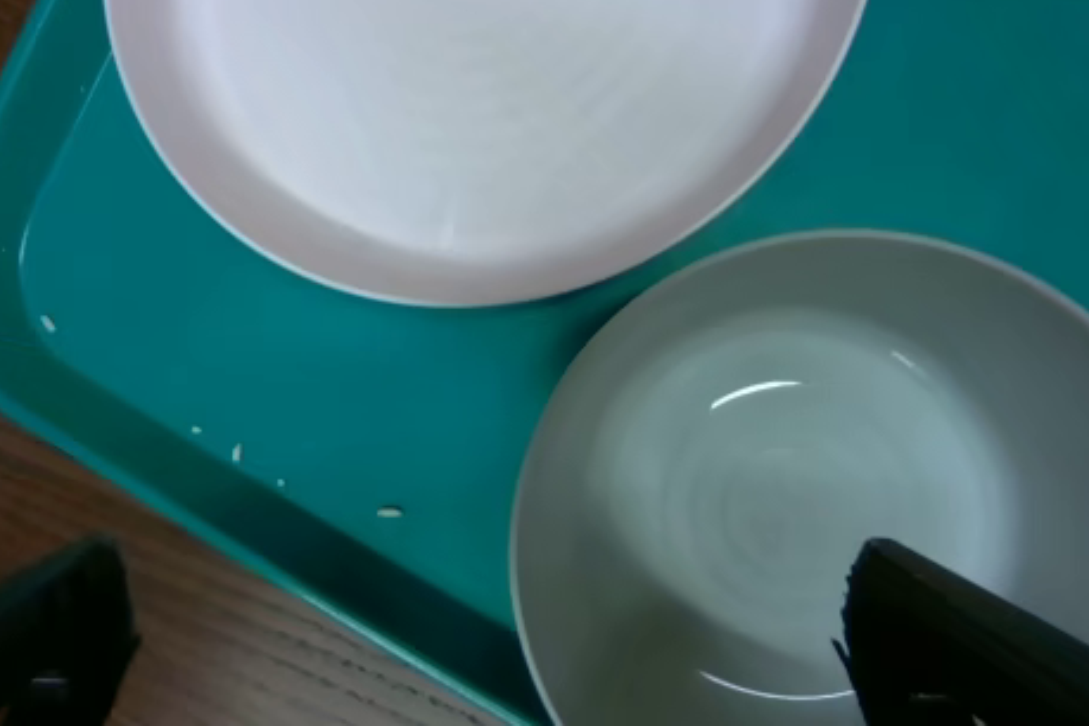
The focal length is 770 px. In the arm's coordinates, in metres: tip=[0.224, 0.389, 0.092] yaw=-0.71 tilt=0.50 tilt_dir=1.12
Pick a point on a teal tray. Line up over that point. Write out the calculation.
Teal tray: pixel (1030, 122)
Going straight down, the gripper lands at: (527, 485)
Error right in the image ~ 0.115 m
Error up in the image ~ 0.081 m
Image right, in the arm's axes = (cos(yaw), sin(yaw)) = (cos(-0.71), sin(-0.71)) = (0.758, -0.652)
Image up, in the arm's axes = (-sin(yaw), cos(yaw)) = (0.652, 0.758)
Move = error right * image right + error up * image up = 0.115 * (0.758, -0.652) + 0.081 * (0.652, 0.758) = (0.140, -0.014) m
New position = tip + move = (0.224, 0.389) + (0.140, -0.014) = (0.364, 0.375) m
Length of the move = sqrt(0.140**2 + (-0.014)**2) = 0.141 m
Lined up before moving (within 0.02 m)? 0.141 >= 0.02, so no
